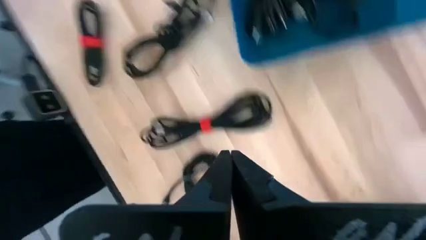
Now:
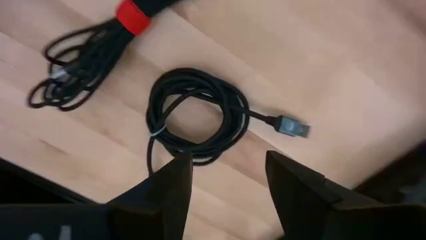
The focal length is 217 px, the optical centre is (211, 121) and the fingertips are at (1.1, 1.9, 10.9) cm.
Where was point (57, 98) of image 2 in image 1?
[151, 140]
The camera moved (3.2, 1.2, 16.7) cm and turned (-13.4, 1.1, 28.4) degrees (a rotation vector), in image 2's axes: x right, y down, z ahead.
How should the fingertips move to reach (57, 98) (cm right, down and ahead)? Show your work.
Match in image 1: (151, 140)
Lens distortion: small
With the camera's turn undone = (151, 140) rotated by (13.4, -1.1, -28.4) degrees = (151, 118)
Disparity in x = 151 - 57 = 94 px
Pixels from centre = 151 - 211 = -60 px
Depth = (focal length · move right - pixels from centre · move ahead) / disparity = (217 · 3.2 - (-60) · 16.7) / 94 = (694.4 - (-1002)) / 94 = 1696.4 / 94 = 18.0 cm
Right of the camera = (x - centre x) · depth / focal length = (57 - 211) · 18.0 / 217 = -12.8 cm
Down from the camera = (y - centre y) · depth / focal length = (98 - 121) · 18.0 / 217 = -1.9 cm
From the fingertips = (right, down, depth) - fingertips = (-12.8, -1.9, 18.0) - (1.1, 1.9, 10.9) = (-13.9, -3.8, 7.1) cm
If I closed now, would that point be between the fingertips? no
